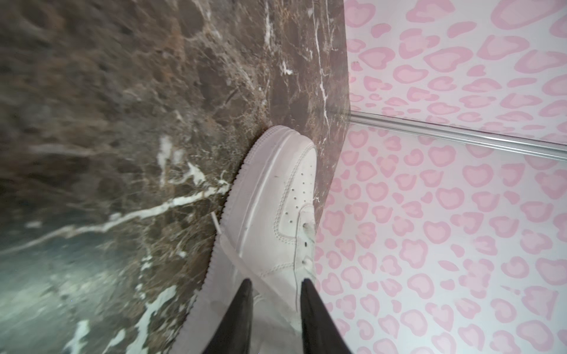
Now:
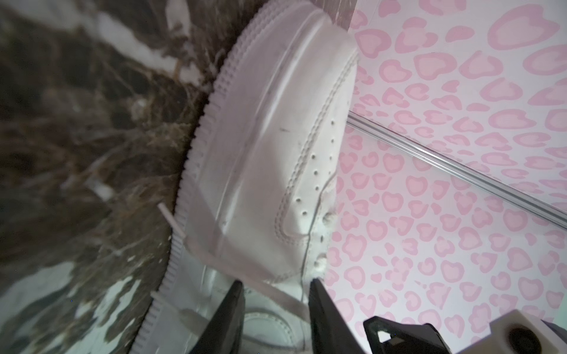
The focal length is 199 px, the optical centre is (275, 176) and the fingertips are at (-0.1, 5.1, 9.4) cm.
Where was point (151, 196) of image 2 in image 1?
[203, 249]
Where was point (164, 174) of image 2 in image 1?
[207, 237]
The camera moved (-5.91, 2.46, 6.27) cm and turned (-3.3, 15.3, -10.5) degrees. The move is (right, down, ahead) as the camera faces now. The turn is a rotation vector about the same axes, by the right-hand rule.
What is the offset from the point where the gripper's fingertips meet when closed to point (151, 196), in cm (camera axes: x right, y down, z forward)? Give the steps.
Same point in image 1: (203, 249)
Lens distortion: small, but non-square pixels can throw off triangulation
Depth ≈ 8.2 cm
Right of the camera = (x - centre x) · depth / focal length = (151 - 275) · 8.2 / 199 = -5.1 cm
Down from the camera = (y - centre y) · depth / focal length = (196 - 176) · 8.2 / 199 = 0.8 cm
From the fingertips = (right, down, depth) - fingertips = (-5.1, 0.8, 8.2) - (-0.1, 5.1, 9.4) = (-5.0, -4.3, -1.2) cm
Between the fingers? no
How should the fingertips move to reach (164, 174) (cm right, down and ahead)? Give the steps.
Same point in image 1: (207, 237)
Lens distortion: small, but non-square pixels can throw off triangulation
Depth ≈ 8.4 cm
Right of the camera = (x - centre x) · depth / focal length = (164 - 275) · 8.4 / 199 = -4.7 cm
Down from the camera = (y - centre y) · depth / focal length = (174 - 176) · 8.4 / 199 = -0.1 cm
From the fingertips = (right, down, depth) - fingertips = (-4.7, -0.1, 8.4) - (-0.1, 5.1, 9.4) = (-4.6, -5.2, -1.0) cm
Between the fingers? no
